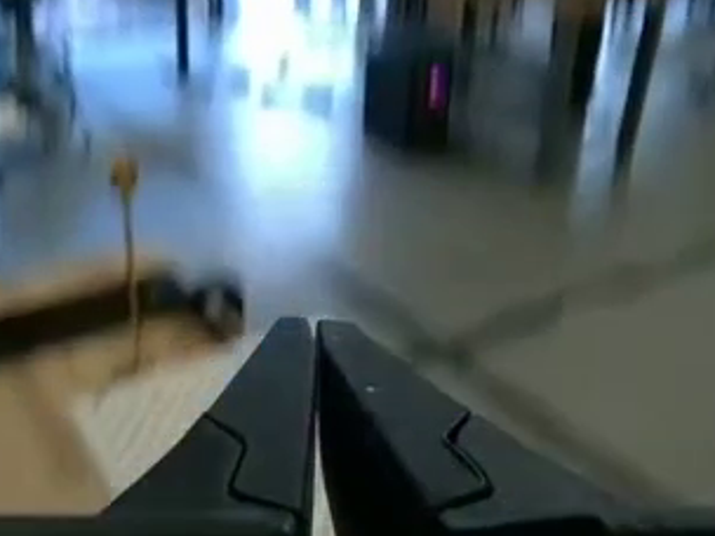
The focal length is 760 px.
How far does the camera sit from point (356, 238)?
292.6 centimetres

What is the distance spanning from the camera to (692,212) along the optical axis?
10.713ft

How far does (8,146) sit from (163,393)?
3.434 metres

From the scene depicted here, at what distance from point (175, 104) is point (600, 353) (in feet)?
9.516

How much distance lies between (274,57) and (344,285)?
2.301m

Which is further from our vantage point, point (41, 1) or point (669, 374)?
point (41, 1)

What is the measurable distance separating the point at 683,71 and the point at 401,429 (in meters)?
4.887

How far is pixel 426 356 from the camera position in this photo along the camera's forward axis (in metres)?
2.298

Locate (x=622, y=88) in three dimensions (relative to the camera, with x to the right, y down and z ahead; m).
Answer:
(1.328, -0.922, 4.022)

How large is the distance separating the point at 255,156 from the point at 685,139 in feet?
7.127

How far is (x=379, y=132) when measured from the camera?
396.2 cm

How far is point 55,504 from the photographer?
603 mm

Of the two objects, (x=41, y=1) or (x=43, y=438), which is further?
(x=41, y=1)

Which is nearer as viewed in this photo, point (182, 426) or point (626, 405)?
point (182, 426)

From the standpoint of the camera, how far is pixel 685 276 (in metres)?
2.791

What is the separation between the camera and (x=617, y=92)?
4030 millimetres

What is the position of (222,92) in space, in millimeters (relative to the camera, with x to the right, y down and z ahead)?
(-821, -1055, 4461)

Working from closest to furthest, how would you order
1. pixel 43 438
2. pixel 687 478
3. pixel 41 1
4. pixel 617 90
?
1. pixel 43 438
2. pixel 687 478
3. pixel 41 1
4. pixel 617 90

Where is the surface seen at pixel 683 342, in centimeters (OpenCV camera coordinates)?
(96.7, 21.9, 243.8)

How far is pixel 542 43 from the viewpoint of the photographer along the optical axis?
381.1 centimetres

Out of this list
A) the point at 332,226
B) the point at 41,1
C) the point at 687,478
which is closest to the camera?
the point at 687,478

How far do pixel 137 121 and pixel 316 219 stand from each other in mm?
1557

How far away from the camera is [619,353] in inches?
92.85
